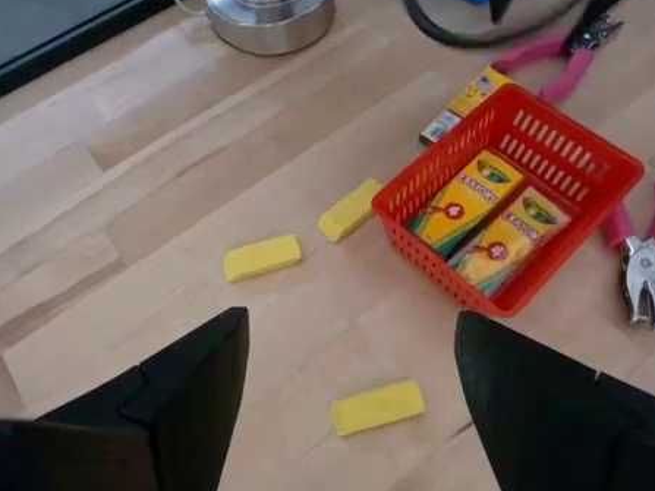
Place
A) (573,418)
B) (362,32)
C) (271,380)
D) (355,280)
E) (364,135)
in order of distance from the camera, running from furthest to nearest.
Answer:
1. (362,32)
2. (364,135)
3. (355,280)
4. (271,380)
5. (573,418)

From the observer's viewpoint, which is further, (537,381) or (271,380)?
(271,380)

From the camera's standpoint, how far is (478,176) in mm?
373

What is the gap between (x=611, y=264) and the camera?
362mm

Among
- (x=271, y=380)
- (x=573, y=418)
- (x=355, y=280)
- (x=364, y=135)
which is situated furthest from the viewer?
(x=364, y=135)

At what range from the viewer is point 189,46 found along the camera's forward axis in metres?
0.466

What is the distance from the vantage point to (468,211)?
1.184ft

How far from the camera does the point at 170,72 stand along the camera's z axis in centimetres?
45.0

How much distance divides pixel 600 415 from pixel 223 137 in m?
0.394

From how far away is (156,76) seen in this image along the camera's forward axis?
448 mm

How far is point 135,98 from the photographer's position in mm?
436

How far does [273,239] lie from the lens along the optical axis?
0.360 m

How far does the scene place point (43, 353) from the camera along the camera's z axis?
32.9cm

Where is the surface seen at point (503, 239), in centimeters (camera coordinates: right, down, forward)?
(12.7, -0.4, 34.9)

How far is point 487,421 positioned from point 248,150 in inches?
13.89

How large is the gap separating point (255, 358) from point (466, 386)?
0.813 ft

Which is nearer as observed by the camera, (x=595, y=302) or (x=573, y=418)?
(x=573, y=418)

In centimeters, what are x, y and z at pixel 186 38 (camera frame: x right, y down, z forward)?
(-14.2, -20.8, 47.0)

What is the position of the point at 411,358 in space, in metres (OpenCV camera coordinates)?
(0.057, 0.078, 0.330)

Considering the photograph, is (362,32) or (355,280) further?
(362,32)

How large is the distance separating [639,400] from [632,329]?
325 millimetres

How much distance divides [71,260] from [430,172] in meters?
0.284
